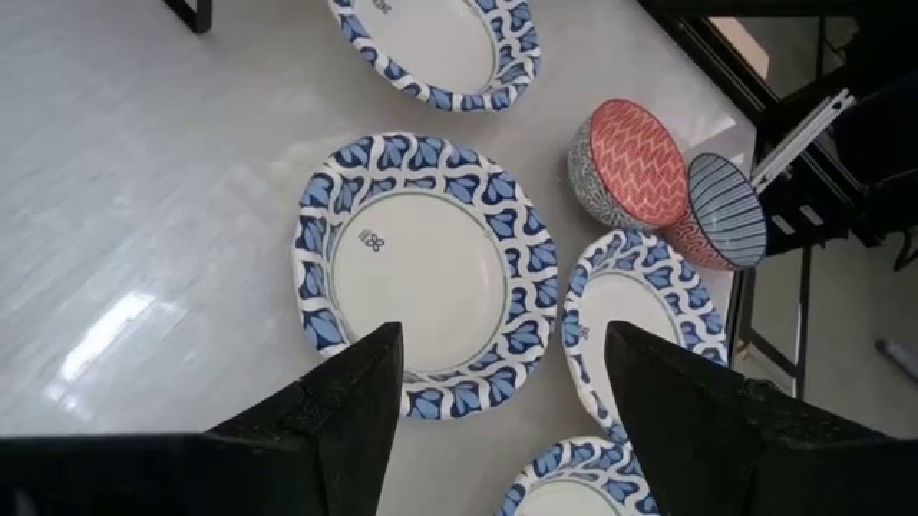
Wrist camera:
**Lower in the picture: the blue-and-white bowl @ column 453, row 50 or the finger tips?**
In the picture, the finger tips appear lower than the blue-and-white bowl @ column 453, row 50.

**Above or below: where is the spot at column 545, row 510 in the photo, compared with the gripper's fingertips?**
In the photo, the spot at column 545, row 510 is below the gripper's fingertips.

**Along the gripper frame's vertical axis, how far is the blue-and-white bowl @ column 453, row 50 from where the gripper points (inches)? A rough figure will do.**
Nudge it 4in up.

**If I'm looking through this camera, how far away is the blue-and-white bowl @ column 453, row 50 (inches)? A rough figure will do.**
About 16in from the camera.

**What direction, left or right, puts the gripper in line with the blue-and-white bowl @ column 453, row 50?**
Left.

